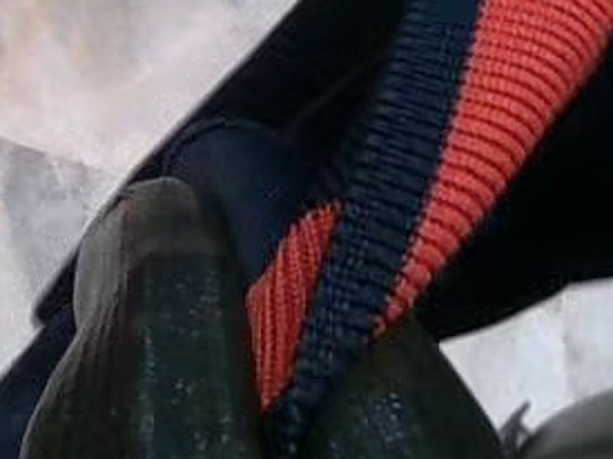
Operator: depth of the orange-striped waistband seen at (511,32)
Reply in plain English.
Robot: About 75 mm from the camera.
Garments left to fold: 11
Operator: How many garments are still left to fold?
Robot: 11 garments
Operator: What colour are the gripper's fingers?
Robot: The gripper's fingers are dark grey to black.
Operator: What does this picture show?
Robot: Dark gripper fingers are closed around a navy fabric item with a ribbed navy and orange-red striped band, above a pale surface.
